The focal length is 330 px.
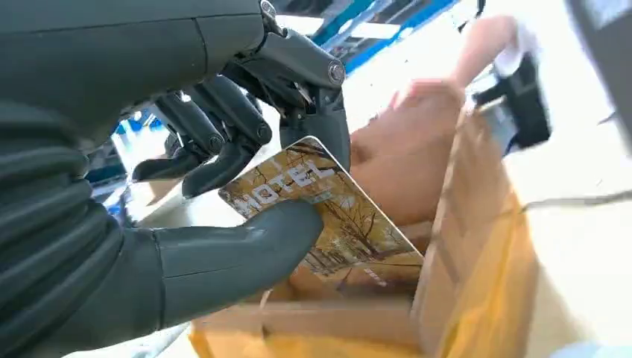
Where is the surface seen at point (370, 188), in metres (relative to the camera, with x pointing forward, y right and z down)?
(0.251, 0.043, 0.006)

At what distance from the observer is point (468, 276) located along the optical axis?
5.57 inches

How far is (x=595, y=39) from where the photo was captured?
268 mm

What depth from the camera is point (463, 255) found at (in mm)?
142

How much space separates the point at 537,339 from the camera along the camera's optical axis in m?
0.167

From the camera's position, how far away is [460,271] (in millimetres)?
136

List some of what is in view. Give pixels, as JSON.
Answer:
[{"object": "hotel card", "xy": [329, 216]}]

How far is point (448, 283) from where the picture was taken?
0.127 metres

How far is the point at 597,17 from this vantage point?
0.262m

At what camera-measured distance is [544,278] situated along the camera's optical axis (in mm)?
210
